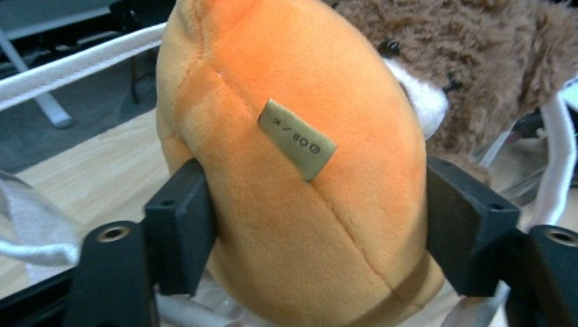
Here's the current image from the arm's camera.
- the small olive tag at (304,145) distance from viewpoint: 3 inches
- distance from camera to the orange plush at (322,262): 3 inches
